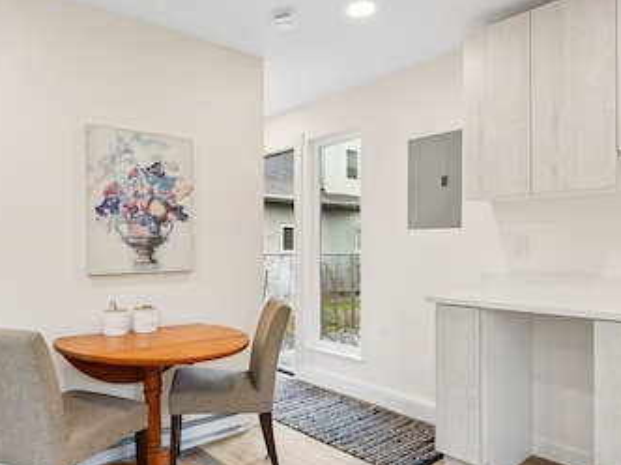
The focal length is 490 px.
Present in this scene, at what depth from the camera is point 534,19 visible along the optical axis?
260 cm

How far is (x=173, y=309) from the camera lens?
2741mm

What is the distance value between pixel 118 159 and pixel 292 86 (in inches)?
69.1

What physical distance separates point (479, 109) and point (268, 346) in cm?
171

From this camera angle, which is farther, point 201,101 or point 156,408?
point 201,101

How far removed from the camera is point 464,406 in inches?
101

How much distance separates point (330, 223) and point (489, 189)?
1760 mm

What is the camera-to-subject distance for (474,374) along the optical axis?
2548mm

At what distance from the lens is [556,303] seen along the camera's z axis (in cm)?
254

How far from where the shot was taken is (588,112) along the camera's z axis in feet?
8.00

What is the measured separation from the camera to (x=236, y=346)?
2.20 meters

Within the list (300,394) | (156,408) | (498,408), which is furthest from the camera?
(300,394)

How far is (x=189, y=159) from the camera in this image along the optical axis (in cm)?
280

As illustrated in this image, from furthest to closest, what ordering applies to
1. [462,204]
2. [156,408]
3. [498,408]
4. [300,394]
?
[300,394], [462,204], [498,408], [156,408]

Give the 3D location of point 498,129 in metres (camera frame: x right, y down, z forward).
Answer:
(0.97, -0.54, 2.74)

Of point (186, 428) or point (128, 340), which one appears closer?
point (128, 340)

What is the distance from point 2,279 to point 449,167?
8.88ft

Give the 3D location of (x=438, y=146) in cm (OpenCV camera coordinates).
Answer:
(83, -57, 342)

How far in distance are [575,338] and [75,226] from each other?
107 inches

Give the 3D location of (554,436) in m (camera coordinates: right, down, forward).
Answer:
(1.33, 1.14, 2.87)

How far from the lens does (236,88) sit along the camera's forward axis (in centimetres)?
308

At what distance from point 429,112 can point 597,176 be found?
1.28 m

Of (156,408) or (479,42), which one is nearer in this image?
(156,408)
